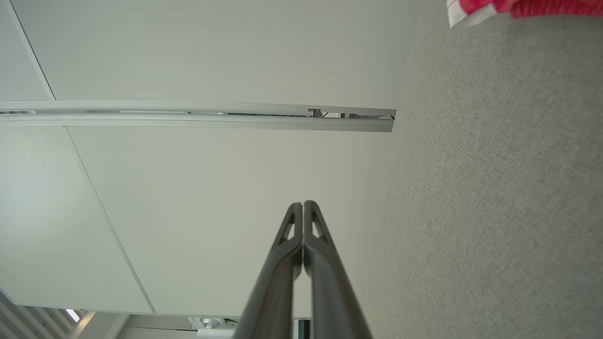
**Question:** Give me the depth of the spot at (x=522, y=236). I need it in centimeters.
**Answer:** 13.5 cm

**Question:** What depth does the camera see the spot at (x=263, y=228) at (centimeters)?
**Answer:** 82.8 cm

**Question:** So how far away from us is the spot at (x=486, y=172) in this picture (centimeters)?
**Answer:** 16.5 cm

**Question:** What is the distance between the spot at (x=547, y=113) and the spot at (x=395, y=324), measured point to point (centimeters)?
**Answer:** 28.1 cm

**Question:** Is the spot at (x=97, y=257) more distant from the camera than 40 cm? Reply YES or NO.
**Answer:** YES

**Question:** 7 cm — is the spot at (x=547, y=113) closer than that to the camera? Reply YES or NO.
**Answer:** NO

